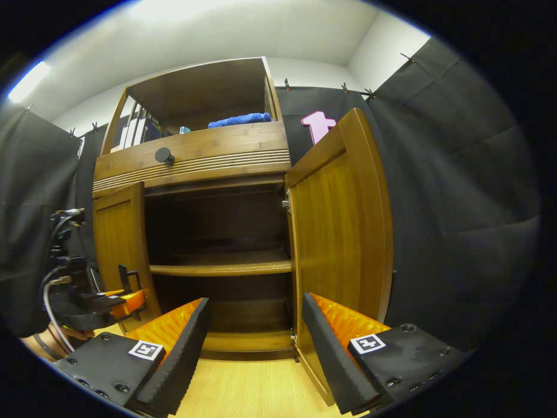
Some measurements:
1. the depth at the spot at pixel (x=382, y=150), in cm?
95.8 cm
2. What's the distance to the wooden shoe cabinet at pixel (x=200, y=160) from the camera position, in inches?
17.2 in
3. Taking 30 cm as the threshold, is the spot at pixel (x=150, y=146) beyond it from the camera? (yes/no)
Yes
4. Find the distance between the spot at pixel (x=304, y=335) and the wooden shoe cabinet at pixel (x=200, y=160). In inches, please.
22.6 in
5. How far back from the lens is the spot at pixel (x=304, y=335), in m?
0.394 m
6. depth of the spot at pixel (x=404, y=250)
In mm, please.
866 mm
